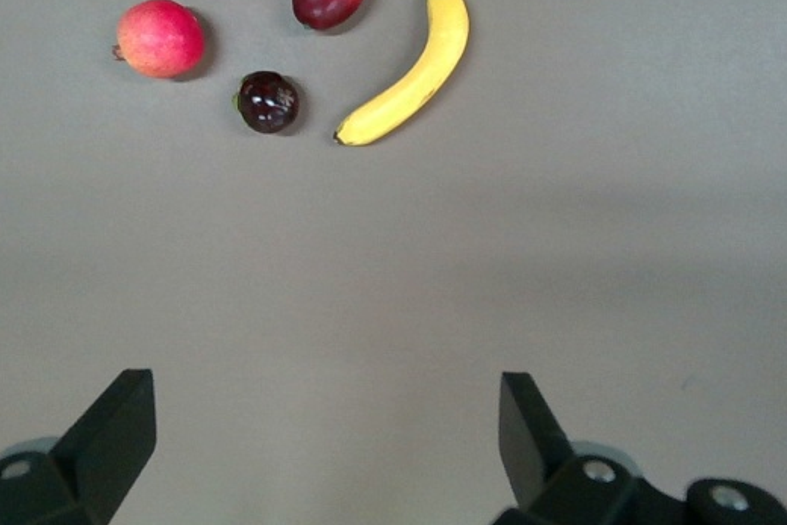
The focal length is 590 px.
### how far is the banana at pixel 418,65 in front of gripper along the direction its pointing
About 410 mm.

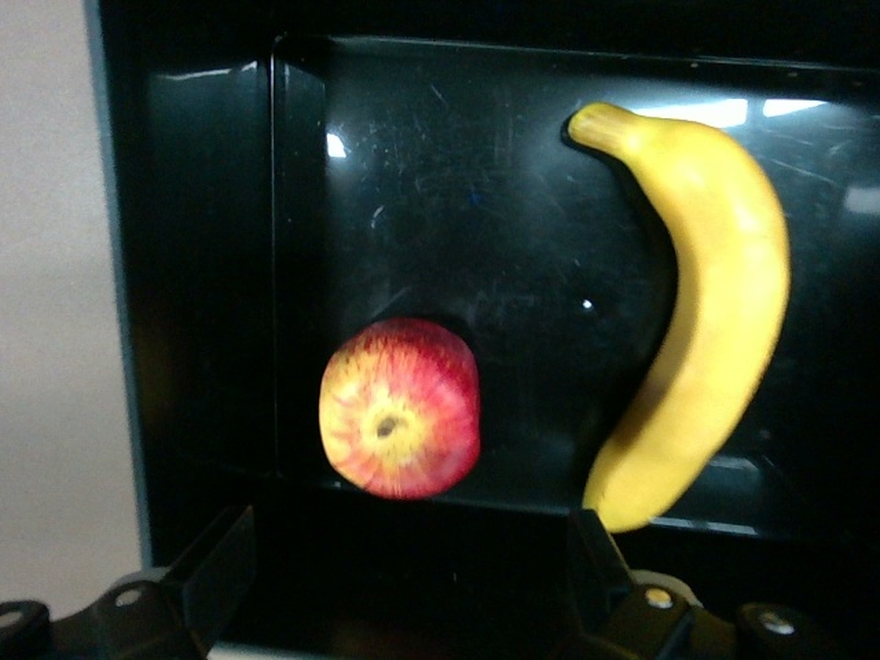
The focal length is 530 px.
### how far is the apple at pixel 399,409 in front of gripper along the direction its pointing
About 37 mm.

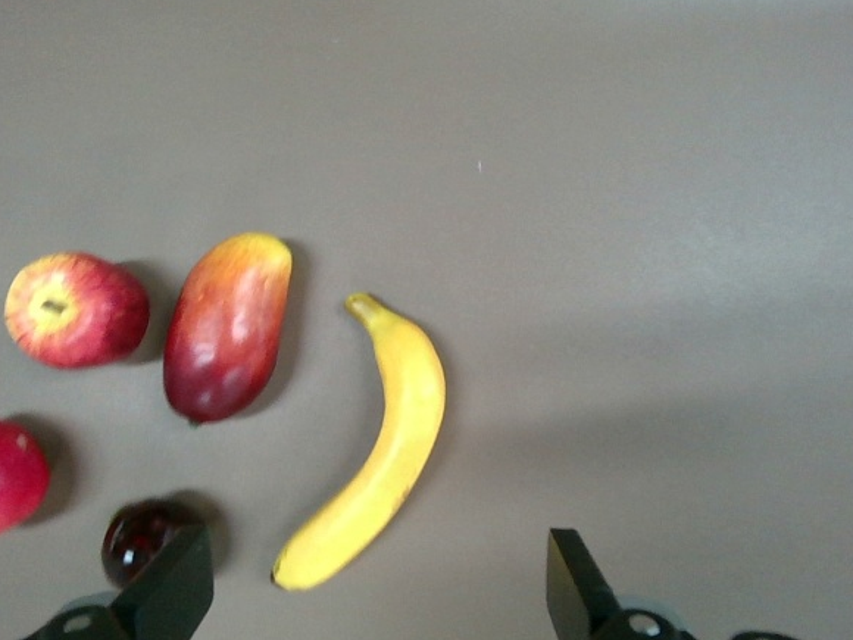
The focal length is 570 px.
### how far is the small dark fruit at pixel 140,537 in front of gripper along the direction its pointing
About 161 mm.

